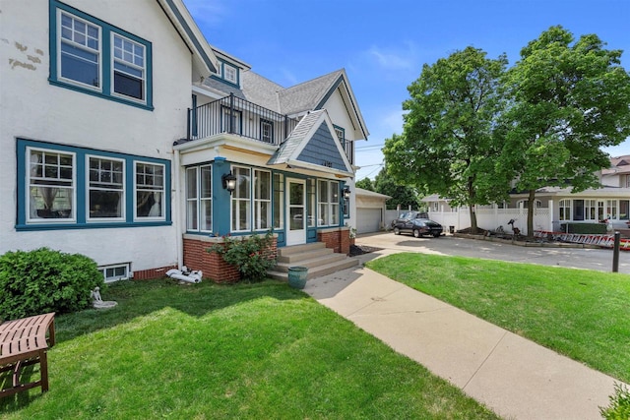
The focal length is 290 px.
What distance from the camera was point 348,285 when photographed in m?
7.89

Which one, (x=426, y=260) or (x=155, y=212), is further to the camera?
(x=426, y=260)

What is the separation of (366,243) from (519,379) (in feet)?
48.8

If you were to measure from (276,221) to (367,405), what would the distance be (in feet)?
23.8

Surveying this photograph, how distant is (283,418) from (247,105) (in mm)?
10145

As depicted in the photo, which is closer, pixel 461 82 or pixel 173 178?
pixel 173 178

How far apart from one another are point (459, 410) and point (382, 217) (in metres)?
25.7

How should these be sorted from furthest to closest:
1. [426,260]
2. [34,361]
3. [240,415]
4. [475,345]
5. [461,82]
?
[461,82] > [426,260] > [475,345] > [34,361] > [240,415]

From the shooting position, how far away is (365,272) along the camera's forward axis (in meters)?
9.40

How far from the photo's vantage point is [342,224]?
12.8 meters

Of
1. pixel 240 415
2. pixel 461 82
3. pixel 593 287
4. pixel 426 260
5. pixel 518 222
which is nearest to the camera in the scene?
pixel 240 415

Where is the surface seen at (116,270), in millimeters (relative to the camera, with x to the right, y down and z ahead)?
(-5255, 1591, 7617)

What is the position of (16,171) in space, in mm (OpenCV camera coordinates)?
(-6251, -803, 6016)

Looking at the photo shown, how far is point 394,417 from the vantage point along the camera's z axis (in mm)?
2881

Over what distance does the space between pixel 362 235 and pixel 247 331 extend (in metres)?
20.0

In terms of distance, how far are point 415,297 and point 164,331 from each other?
5343 mm

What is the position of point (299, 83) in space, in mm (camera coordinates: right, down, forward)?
(-857, -7136, 16156)

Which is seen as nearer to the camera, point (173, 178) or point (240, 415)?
point (240, 415)

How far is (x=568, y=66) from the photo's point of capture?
1617cm

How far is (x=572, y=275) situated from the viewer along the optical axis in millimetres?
8266

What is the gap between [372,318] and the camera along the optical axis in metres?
5.59

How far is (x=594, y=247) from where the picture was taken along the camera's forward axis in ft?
55.7

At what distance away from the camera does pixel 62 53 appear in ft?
22.0
